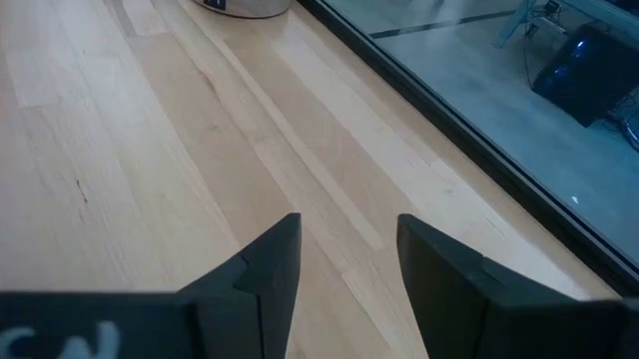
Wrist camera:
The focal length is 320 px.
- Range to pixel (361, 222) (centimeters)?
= 25.2
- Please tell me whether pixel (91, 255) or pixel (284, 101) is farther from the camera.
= pixel (284, 101)
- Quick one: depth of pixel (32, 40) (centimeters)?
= 29.0
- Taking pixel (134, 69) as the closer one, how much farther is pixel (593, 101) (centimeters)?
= 172.3
